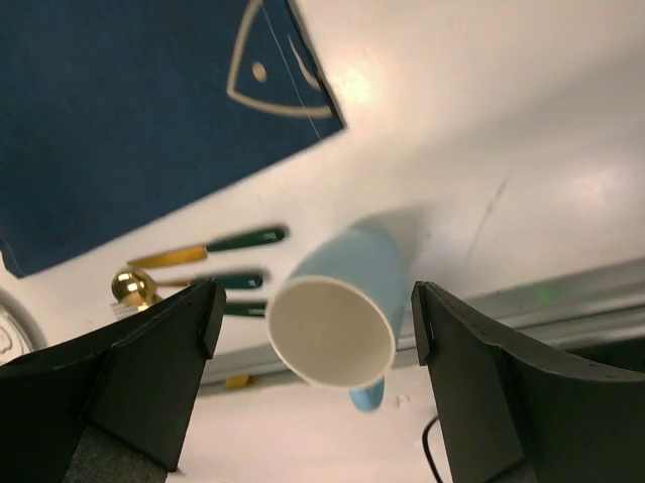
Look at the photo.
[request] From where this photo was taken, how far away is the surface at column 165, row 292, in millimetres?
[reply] About 421 mm
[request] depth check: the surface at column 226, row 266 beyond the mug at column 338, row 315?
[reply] Yes
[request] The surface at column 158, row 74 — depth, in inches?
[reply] About 12.3 in
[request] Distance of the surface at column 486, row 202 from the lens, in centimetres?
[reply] About 27.4 cm
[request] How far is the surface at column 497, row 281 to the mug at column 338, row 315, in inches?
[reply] About 4.9 in
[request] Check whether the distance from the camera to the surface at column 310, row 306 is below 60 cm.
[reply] Yes
